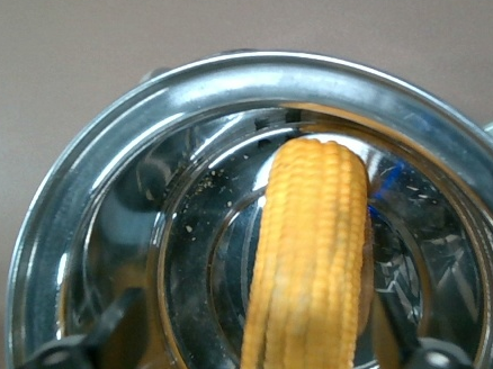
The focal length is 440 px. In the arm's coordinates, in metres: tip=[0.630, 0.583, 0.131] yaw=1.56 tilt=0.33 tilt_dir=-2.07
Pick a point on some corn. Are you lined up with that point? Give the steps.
Corn: pixel (302, 320)
Where the gripper would land: (272, 298)
Gap right in the image ~ 0.011 m
Gap up in the image ~ -0.008 m
Image right, in the arm's axes = (cos(yaw), sin(yaw)) = (cos(1.56), sin(1.56)) = (0.011, 1.000)
Image up, in the arm's axes = (-sin(yaw), cos(yaw)) = (-1.000, 0.011)
Move = gap right * image right + gap up * image up = 0.011 * (0.011, 1.000) + (-0.008) * (-1.000, 0.011) = (0.008, 0.011) m
Goal = tip + move = (0.630, 0.583) + (0.008, 0.011) = (0.638, 0.594) m
Distance to move = sqrt(0.008**2 + 0.011**2) = 0.014 m
Lined up (within 0.02 m)? 0.014 < 0.02, so yes
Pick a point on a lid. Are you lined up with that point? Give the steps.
Lid: pixel (149, 204)
Where the gripper would land: (272, 298)
Gap right in the image ~ -0.069 m
Gap up in the image ~ 0.034 m
Image right, in the arm's axes = (cos(yaw), sin(yaw)) = (cos(1.56), sin(1.56)) = (0.011, 1.000)
Image up, in the arm's axes = (-sin(yaw), cos(yaw)) = (-1.000, 0.011)
Move = gap right * image right + gap up * image up = -0.069 * (0.011, 1.000) + 0.034 * (-1.000, 0.011) = (-0.035, -0.069) m
Goal = tip + move = (0.630, 0.583) + (-0.035, -0.069) = (0.595, 0.514) m
Distance to move = sqrt((-0.035)**2 + (-0.069)**2) = 0.077 m
Lined up (within 0.02 m)? 0.077 >= 0.02, so no
